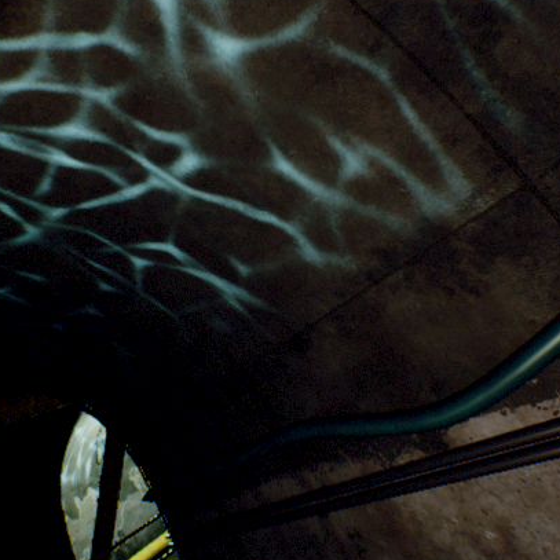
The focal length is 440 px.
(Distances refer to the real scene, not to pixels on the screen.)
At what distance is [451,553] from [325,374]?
1315mm

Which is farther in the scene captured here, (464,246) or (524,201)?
(464,246)

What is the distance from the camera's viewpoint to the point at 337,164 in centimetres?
246

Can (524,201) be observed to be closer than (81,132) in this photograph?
Yes

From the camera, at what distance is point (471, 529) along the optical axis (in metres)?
2.82

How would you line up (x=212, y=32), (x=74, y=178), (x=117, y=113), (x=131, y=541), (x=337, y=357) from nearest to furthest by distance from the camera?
(x=212, y=32) → (x=117, y=113) → (x=74, y=178) → (x=337, y=357) → (x=131, y=541)

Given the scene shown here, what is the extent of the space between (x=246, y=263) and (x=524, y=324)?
1739 millimetres

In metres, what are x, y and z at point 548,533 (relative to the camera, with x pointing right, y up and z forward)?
(1.45, -1.35, 2.53)

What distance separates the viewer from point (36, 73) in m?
2.04

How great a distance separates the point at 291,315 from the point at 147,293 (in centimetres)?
125

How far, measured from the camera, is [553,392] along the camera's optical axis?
235cm

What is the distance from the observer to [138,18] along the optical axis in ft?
6.27

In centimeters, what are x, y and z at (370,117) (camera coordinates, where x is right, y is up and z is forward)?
(47, 85, 224)

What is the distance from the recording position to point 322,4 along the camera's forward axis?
190 cm

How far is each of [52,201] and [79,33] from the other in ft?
4.04

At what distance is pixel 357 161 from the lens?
2.42 m

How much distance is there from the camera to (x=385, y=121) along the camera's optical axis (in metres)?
2.24

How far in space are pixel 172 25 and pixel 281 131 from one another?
2.50 feet

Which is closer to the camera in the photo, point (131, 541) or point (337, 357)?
point (337, 357)

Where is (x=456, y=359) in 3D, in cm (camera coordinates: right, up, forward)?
(102, -45, 263)

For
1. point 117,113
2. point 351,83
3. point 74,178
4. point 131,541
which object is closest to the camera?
point 351,83

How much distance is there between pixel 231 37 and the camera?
2.03 meters

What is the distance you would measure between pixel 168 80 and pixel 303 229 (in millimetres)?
1182
